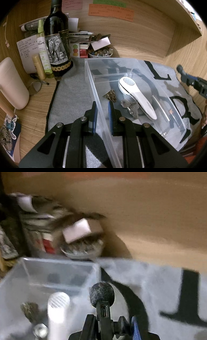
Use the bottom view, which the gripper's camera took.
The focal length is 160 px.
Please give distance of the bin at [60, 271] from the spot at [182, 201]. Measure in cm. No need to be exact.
Approximately 29 centimeters.
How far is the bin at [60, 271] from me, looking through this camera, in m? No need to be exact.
Roughly 0.30 meters from the viewpoint.
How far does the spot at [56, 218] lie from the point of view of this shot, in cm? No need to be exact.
37 centimeters.
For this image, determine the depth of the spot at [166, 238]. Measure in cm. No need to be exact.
Close to 38 centimeters.
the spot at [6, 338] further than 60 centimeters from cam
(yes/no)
no
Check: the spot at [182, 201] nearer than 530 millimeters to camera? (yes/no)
yes
